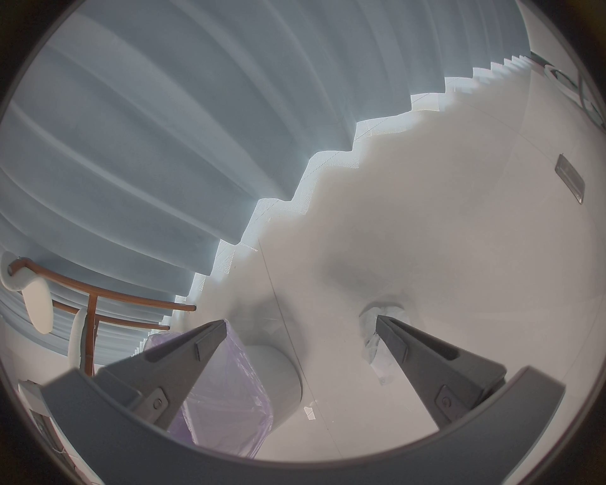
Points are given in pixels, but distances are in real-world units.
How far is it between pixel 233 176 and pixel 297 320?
397mm

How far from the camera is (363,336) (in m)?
0.252

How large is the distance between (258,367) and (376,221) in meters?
0.357

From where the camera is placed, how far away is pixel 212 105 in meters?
0.209

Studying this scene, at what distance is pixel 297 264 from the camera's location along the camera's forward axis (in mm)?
389

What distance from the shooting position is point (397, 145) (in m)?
0.343

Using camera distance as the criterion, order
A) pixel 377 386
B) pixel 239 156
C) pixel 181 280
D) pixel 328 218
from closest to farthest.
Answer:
1. pixel 377 386
2. pixel 239 156
3. pixel 328 218
4. pixel 181 280

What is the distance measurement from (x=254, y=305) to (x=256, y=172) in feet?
1.103

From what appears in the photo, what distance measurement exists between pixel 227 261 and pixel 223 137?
41.1 cm

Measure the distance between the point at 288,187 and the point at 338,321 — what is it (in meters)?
0.332

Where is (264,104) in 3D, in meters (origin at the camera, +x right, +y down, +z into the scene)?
(-0.081, -0.301, 0.288)

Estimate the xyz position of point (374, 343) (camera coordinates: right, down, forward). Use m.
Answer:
(0.093, 0.129, 0.179)

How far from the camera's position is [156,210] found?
35.9cm

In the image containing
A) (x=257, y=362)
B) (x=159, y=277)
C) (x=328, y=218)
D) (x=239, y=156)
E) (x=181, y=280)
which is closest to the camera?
(x=257, y=362)

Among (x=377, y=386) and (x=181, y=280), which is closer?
(x=377, y=386)

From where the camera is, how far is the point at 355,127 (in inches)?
15.53

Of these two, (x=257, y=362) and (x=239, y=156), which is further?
(x=239, y=156)

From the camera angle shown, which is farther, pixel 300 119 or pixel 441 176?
pixel 300 119

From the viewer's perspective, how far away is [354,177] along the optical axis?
38.6 centimetres

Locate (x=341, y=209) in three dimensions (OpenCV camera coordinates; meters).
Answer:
(0.094, -0.079, 0.375)

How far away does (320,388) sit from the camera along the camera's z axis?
251mm

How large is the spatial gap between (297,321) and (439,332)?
0.886 feet

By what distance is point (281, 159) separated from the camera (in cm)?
37.2
